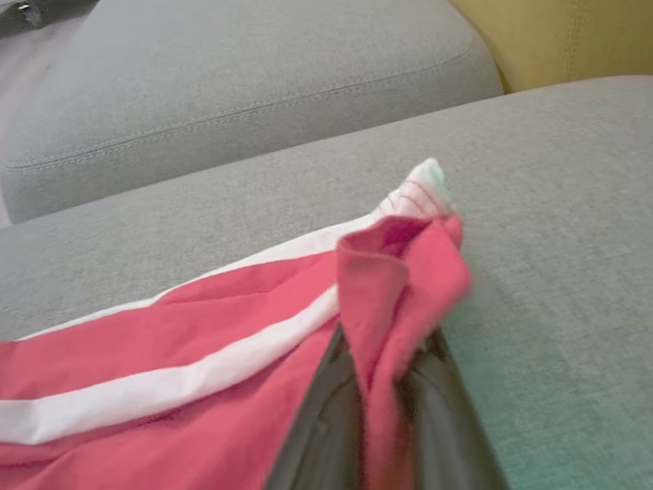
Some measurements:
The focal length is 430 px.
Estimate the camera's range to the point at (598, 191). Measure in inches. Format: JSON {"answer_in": 8.0}
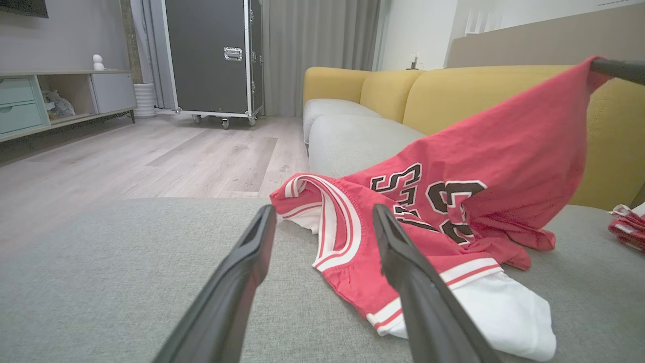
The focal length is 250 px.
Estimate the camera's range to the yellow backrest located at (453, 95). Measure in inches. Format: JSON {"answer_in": 43.6}
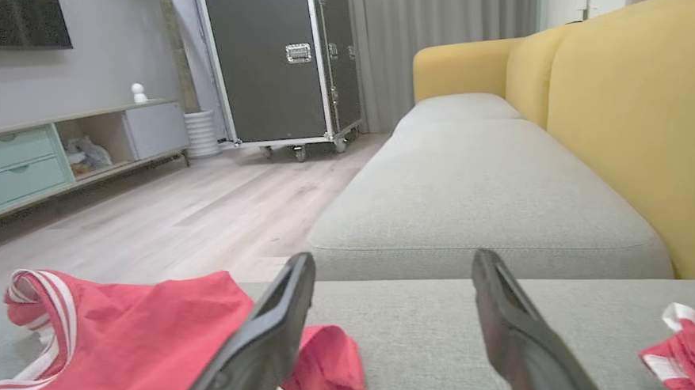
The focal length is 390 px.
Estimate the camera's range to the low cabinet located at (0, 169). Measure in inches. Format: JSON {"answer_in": 73.9}
